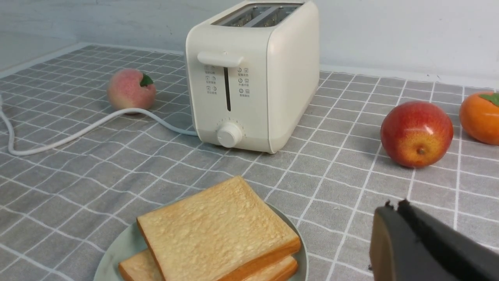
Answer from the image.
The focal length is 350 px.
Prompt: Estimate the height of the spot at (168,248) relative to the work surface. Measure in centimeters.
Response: 3.3 centimeters

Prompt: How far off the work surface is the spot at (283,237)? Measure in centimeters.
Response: 3.3 centimeters

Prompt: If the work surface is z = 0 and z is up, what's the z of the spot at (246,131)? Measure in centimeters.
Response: 4.8 centimeters

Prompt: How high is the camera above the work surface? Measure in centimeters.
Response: 26.5 centimeters

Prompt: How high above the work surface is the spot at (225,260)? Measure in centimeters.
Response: 3.3 centimeters

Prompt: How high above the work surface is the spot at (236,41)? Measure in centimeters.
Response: 15.7 centimeters

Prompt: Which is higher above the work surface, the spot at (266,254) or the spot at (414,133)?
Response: the spot at (414,133)

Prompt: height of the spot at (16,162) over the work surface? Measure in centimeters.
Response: 0.0 centimeters

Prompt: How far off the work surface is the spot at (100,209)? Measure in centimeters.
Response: 0.0 centimeters

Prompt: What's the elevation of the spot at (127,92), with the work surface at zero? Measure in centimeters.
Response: 5.0 centimeters

